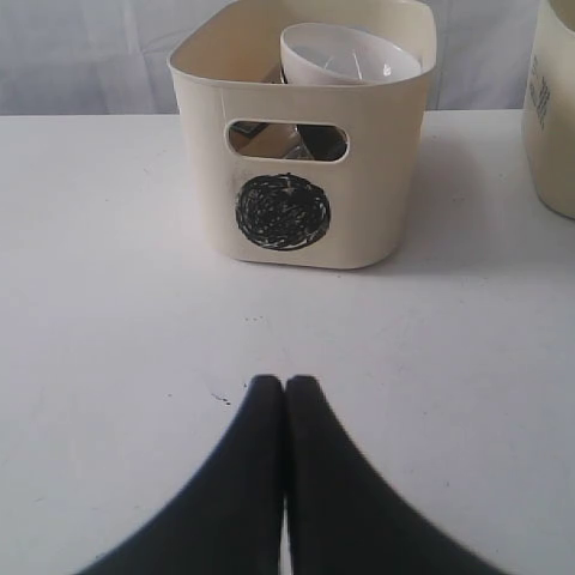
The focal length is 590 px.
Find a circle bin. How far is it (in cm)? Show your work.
Pixel: (334, 215)
Endpoints: (185, 134), (419, 134)
Size in the image = 419 − 185 = 234 px
Actual size ≈ 15.5 cm
Distance = focal length × actual size ÷ size in the image = 590 × 15.5 ÷ 234 = 39.1 cm
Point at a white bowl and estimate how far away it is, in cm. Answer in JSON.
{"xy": [321, 54], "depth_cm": 47.9}
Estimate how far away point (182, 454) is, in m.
0.306
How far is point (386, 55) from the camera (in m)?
0.483
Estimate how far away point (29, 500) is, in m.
0.285
